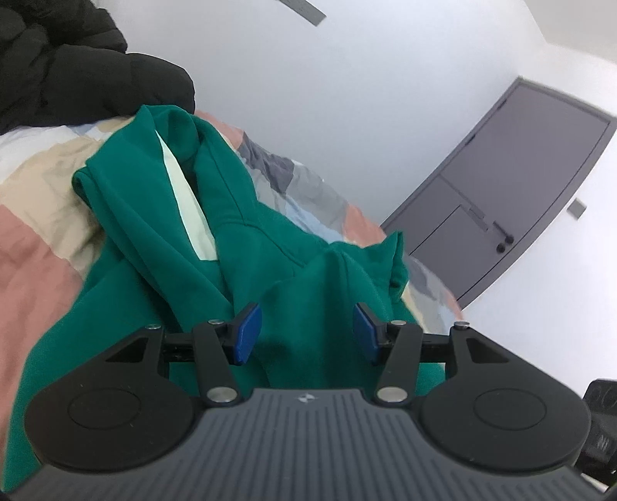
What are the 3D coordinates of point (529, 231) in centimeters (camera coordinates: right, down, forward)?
(122.5, -6.3, 126.0)

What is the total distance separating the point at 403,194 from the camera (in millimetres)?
2184

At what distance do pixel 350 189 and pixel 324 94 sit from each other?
2.402ft

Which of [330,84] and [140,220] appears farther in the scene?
[330,84]

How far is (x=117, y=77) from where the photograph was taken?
0.341m

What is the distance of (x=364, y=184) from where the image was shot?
2.070m

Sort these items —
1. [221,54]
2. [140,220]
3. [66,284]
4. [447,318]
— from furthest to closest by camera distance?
[221,54] > [447,318] > [140,220] > [66,284]

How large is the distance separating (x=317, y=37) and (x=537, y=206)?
5.303ft

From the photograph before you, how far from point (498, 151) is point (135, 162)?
2.125 metres

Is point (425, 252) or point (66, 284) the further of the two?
point (425, 252)

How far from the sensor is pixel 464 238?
1631mm

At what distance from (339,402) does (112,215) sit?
0.247 meters

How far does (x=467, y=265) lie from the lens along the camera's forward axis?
1.536 m

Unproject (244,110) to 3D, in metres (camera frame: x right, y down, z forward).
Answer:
(-0.389, -0.807, 1.597)

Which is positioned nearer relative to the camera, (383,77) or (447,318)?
(447,318)

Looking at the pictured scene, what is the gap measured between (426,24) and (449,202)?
4.161 feet

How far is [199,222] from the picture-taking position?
0.293 m

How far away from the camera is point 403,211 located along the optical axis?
221.5cm

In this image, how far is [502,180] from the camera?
1.533 m

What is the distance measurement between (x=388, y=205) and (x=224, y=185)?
205.4 cm

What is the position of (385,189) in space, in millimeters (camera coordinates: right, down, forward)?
(589, -413, 2128)

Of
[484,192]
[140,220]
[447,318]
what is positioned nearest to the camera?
[140,220]

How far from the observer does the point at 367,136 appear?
6.035ft
